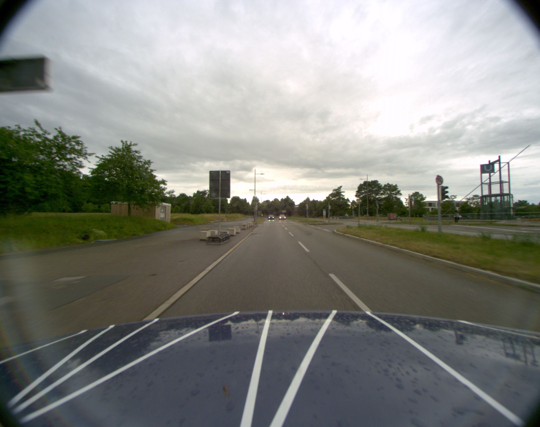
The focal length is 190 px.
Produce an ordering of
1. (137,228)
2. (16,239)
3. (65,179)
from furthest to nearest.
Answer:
(137,228), (65,179), (16,239)

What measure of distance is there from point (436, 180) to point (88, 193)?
2447 centimetres

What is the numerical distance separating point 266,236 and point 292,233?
11.1 ft

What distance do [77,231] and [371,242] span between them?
646 inches

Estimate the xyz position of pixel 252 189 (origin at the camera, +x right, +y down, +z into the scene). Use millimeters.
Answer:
(-3580, -4937, 36351)

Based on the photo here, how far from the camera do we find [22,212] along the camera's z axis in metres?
10.9

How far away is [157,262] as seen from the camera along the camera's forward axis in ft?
21.8

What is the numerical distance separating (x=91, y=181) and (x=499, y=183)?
57.2 m

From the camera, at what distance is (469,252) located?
6843mm

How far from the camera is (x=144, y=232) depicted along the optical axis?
49.2ft

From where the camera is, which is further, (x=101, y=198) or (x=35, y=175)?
(x=101, y=198)

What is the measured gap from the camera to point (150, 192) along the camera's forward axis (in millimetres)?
16246

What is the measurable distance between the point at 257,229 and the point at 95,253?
593 inches

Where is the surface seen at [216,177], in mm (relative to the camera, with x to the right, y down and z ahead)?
(-3175, -2211, 10985)

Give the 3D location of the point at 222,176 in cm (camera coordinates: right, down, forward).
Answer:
(-279, -228, 1096)

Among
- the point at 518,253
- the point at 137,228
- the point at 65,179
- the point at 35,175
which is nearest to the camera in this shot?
the point at 518,253

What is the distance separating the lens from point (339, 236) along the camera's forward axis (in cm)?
1348

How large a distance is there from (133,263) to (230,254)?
344 centimetres

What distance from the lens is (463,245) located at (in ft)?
28.9

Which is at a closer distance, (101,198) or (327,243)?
(327,243)

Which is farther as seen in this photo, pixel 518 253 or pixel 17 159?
pixel 17 159

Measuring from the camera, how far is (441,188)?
1142cm

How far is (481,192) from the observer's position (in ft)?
115
